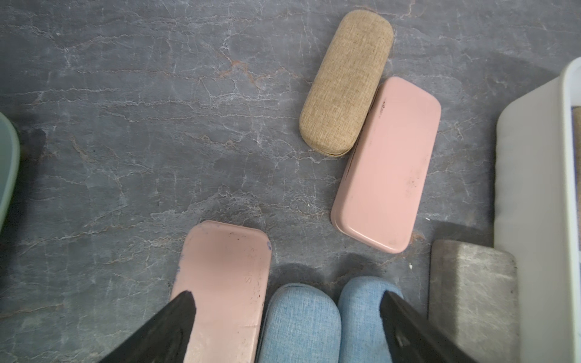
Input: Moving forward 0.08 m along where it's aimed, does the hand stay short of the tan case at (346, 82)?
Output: Yes
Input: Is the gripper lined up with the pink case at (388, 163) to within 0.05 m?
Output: No
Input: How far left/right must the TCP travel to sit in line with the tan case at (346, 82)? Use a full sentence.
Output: With respect to the gripper tips, the lateral displacement of the tan case at (346, 82) is 0.055 m right.
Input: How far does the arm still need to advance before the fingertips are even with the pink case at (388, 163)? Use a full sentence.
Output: The forward distance from the fingertips along the tool axis to the pink case at (388, 163) is 0.117 m.
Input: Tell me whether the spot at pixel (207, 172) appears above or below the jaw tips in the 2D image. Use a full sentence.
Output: In the 2D image, the spot at pixel (207, 172) is above the jaw tips.
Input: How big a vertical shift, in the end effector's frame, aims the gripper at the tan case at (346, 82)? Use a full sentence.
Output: According to the wrist camera, the tan case at (346, 82) sits relative to the claw's center line at 0.081 m up.
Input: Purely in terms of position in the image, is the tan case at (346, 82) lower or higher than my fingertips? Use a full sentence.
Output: The tan case at (346, 82) is higher in the image.
